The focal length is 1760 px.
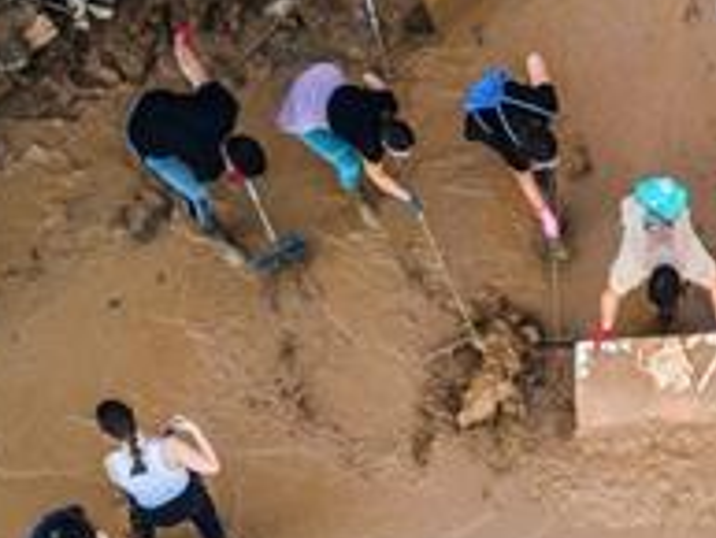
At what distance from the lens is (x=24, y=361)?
9311 millimetres

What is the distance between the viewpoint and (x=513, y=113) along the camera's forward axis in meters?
8.29

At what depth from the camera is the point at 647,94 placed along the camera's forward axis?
9.26m

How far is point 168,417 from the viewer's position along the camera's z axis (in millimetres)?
9012

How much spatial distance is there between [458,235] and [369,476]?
1.33 meters

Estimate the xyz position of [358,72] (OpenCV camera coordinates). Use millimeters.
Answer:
(8, -1055, 9550)

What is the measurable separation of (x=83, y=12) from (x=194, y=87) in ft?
3.90

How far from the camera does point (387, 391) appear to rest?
887 cm

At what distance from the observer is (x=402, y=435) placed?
8.77 m

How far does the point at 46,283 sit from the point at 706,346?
3.44 m

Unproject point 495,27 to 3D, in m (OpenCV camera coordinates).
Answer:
(0.74, -1.31, 9.56)

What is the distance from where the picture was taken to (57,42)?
9795 millimetres

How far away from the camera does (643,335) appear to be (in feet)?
28.4

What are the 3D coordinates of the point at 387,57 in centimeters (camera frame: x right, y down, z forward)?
(17, -114, 956)

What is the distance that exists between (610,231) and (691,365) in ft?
3.14

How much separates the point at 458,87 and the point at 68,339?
7.84ft

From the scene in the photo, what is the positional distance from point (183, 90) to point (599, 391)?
2.90m

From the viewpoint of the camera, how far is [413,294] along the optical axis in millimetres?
9026
